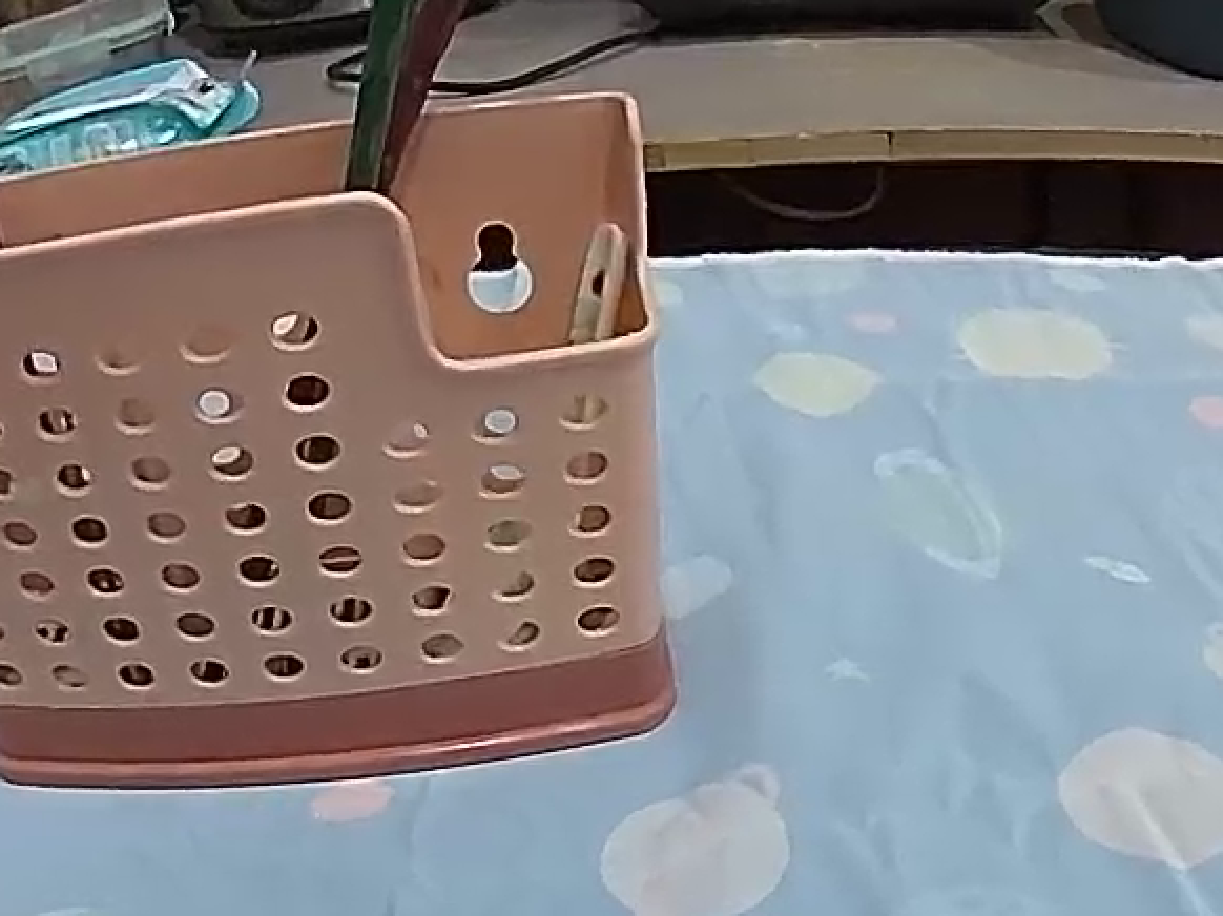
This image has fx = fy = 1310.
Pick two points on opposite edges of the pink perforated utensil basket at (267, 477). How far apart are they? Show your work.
Actual size ≈ 15.9 cm
Opposite edges: (221, 142), (301, 780)
Size in the image = √((301 - 221)² + (780 - 142)²) = 643 px
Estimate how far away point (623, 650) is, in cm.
31.8
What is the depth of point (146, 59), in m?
0.799
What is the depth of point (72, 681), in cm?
31.3
